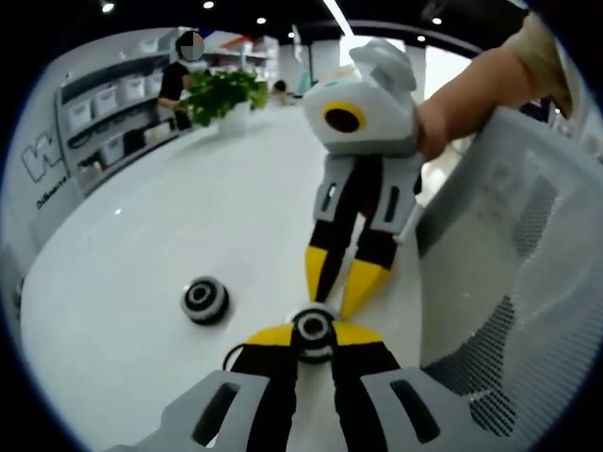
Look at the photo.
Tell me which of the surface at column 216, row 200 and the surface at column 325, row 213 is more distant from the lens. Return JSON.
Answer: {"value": "surface at column 216, row 200"}
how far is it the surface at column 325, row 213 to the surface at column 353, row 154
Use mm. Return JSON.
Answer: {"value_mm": 53}
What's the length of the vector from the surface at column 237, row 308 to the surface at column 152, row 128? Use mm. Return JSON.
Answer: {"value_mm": 2468}
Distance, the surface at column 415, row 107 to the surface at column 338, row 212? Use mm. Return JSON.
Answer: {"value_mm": 105}
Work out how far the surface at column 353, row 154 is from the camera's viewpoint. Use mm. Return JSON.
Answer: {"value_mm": 151}
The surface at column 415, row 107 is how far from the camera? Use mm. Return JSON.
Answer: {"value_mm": 112}
